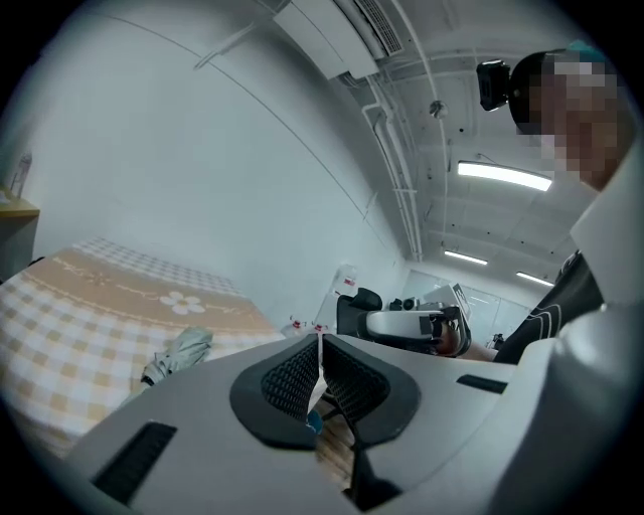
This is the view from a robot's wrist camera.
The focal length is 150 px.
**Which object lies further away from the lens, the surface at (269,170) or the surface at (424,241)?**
surface at (424,241)

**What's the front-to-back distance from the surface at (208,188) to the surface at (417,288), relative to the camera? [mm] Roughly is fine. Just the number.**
3557

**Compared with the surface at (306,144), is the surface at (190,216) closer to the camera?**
yes

